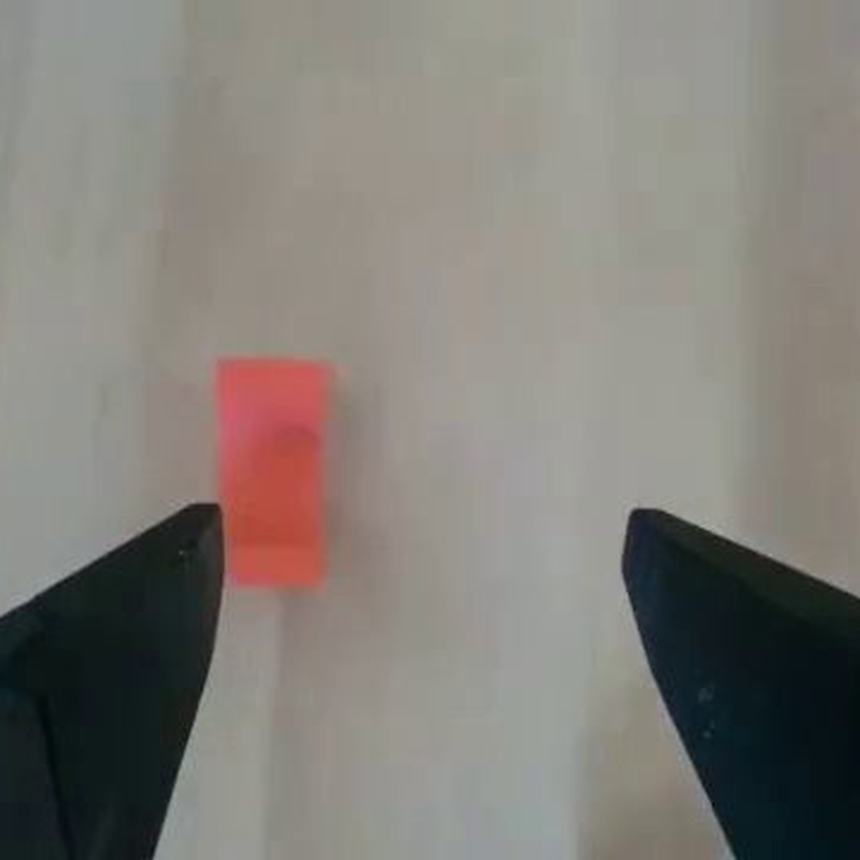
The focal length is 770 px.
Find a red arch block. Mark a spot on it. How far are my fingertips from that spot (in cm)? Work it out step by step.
Where the fingertips would meet: pixel (428, 559), depth ≈ 10.9 cm
Red arch block: pixel (275, 469), depth ≈ 20.8 cm
Ahead = object depth - fingertip depth = 20.8 - 10.9 = 9.9 cm
Right of the fingertips ≈ -3.2 cm
Down from the fingertips ≈ -0.8 cm
Total distance = √(ahead² + right² + down²) = √(9.9² + (-3.2)² + (-0.8)²) = 10.4 cm
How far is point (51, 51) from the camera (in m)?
0.242
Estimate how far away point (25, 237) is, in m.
0.235
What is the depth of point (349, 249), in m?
0.243
